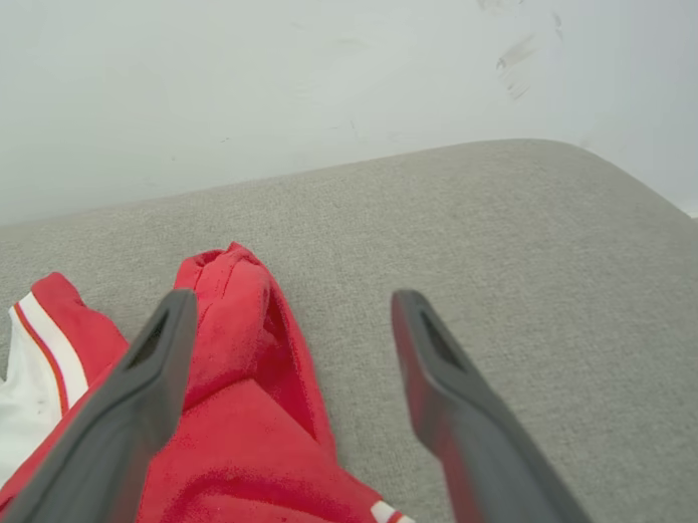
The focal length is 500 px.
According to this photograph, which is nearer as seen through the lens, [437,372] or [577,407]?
[437,372]

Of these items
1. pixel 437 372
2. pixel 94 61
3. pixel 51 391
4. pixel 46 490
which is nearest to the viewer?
pixel 46 490

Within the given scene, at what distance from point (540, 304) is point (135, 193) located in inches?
20.56

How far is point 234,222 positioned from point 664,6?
1.984ft

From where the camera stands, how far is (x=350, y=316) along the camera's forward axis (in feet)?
0.951

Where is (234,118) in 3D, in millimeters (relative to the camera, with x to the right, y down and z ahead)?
(-142, -177, 598)

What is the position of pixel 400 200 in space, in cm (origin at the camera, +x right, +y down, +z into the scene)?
(3.9, -4.9, 40.0)

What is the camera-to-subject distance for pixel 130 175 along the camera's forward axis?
1.992 ft

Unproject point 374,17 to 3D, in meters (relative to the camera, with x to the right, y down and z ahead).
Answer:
(0.027, -0.278, 0.570)

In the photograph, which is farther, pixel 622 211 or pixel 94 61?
pixel 94 61

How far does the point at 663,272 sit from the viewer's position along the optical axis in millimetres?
322

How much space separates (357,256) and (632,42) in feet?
1.782

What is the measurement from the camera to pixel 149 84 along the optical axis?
55.4 centimetres

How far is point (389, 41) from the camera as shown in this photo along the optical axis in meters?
0.589

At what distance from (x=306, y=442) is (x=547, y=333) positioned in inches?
6.32

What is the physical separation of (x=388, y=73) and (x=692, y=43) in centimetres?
40.1

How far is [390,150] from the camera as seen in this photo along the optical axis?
66.5 centimetres

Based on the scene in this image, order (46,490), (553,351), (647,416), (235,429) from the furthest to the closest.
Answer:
(553,351) > (647,416) > (235,429) > (46,490)

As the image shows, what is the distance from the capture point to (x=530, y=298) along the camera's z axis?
0.301 metres

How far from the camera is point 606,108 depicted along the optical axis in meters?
0.700

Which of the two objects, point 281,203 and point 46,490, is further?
point 281,203

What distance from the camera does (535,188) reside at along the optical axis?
40.9cm

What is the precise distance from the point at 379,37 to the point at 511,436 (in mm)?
583
